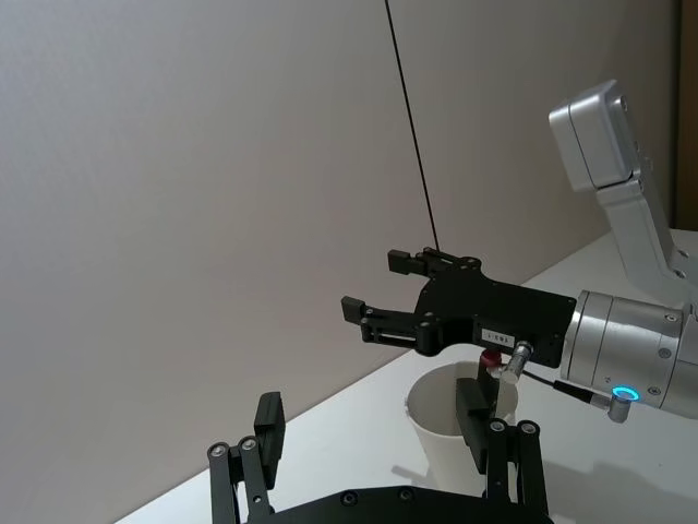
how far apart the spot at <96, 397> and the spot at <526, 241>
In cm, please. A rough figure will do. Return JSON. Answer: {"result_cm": 71}
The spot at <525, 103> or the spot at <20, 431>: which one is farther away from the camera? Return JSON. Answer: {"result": "spot at <525, 103>"}
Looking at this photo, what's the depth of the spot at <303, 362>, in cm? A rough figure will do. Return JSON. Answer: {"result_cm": 61}
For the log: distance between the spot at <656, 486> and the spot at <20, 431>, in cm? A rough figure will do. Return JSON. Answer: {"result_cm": 63}
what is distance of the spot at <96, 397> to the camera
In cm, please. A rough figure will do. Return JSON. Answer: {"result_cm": 48}
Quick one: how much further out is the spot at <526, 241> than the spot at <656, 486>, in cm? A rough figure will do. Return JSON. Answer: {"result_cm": 39}
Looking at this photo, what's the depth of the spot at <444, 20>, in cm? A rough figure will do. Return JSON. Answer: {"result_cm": 58}
